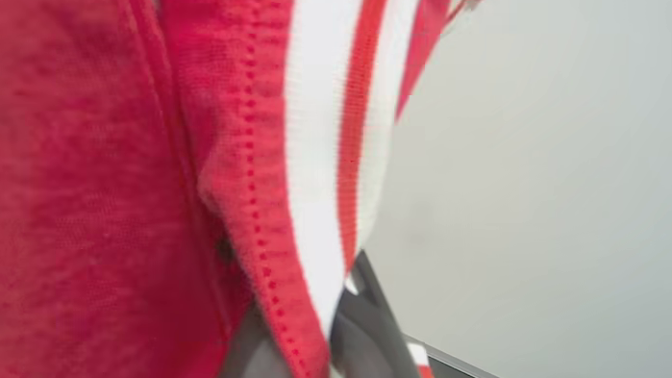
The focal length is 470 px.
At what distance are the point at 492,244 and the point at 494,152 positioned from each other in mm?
129

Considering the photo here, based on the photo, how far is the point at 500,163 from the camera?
24.21 inches

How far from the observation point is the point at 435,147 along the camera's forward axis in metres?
0.639

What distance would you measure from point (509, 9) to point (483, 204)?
242 mm

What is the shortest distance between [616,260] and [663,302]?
0.248 ft

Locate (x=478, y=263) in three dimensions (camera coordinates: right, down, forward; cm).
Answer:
(19.7, 10.3, 67.1)

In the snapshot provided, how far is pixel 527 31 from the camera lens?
55.2 cm

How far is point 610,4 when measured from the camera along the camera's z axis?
0.514 meters

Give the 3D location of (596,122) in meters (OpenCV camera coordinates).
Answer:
(0.296, -0.075, 0.558)

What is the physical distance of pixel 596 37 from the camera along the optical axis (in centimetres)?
53.0

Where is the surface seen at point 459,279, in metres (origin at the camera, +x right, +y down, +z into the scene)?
(0.175, 0.130, 0.690)

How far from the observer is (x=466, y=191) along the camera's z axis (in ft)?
2.113

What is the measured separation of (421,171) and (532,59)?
19.3cm

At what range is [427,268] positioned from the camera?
0.705 m

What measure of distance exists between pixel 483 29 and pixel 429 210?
245mm

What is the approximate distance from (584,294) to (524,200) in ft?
0.482

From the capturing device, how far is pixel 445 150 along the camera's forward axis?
0.635 m

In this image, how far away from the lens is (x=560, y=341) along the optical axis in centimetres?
66.3
